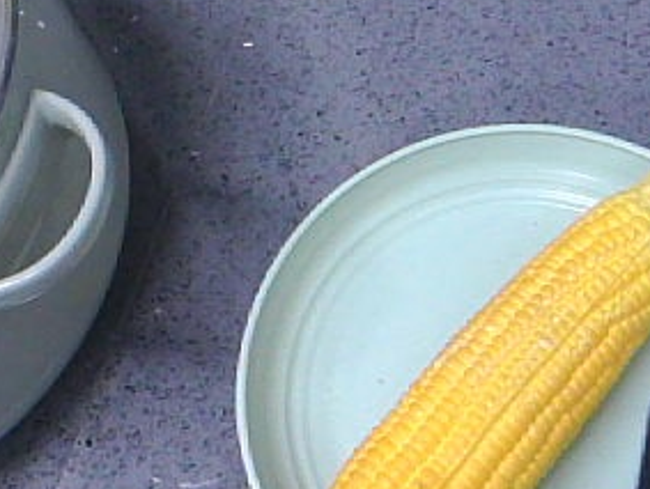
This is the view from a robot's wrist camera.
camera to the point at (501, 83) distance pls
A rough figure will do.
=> 47 cm
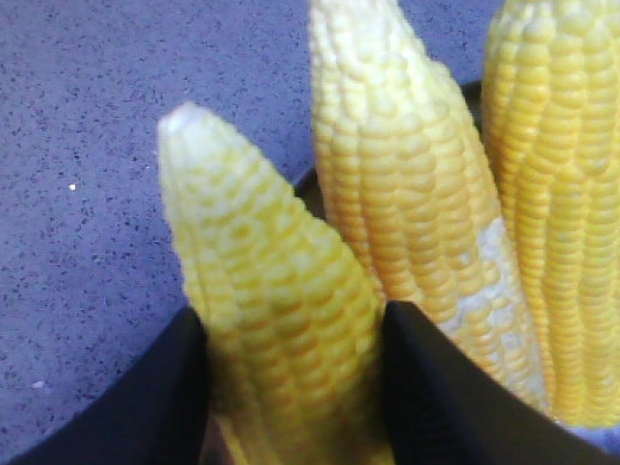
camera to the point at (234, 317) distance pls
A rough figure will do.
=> 11 cm
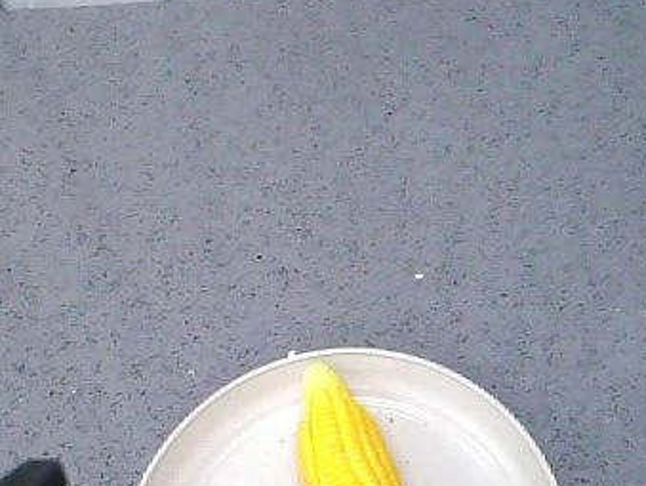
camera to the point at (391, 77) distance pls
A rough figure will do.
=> 62 cm
